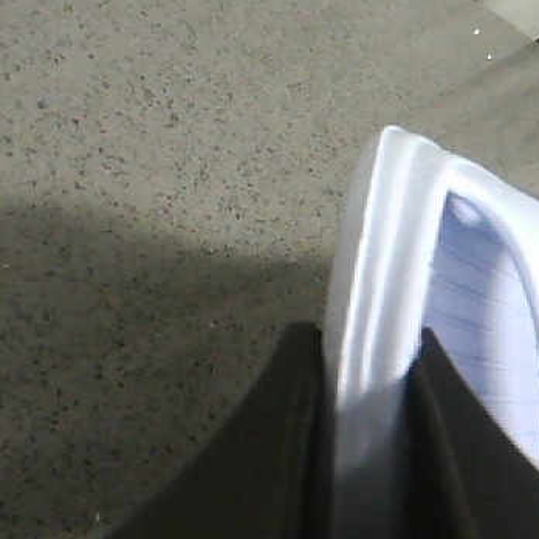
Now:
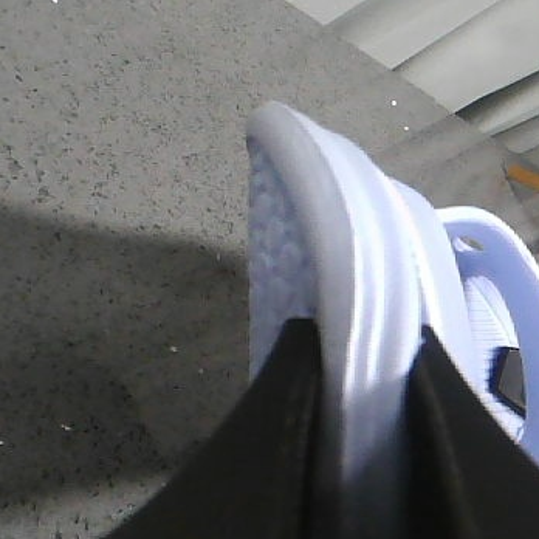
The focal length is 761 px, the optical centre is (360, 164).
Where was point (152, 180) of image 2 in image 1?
[264, 107]
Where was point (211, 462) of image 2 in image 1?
on the gripper
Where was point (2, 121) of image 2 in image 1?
[134, 54]
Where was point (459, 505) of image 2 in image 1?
on the gripper
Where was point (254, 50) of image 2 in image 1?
out of view
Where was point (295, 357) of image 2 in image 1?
on the gripper
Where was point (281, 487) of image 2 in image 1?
on the gripper
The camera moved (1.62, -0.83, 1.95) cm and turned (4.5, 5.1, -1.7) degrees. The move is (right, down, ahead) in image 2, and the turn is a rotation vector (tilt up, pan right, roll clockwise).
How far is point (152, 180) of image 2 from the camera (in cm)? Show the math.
Same point in image 1: (264, 107)
Lens distortion: small
Without the rotation = (264, 107) rotated by (-4.5, -5.1, 1.7) degrees = (195, 163)
Shift in x = 195 - 152 = 43 px
Pixels from centre = 195 - 360 = -165 px
Depth = (focal length * move right - pixels from centre * move ahead) / shift = (761 * 1.62 - (-165) * 1.95) / 43 = (1232.82 - (-321.75)) / 43 = 1554.57 / 43 = 36.2 cm
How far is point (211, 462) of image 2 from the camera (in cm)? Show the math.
Same point in image 1: it moves with the camera, so can't triangulate
Estimated depth ≈ 7.6 cm
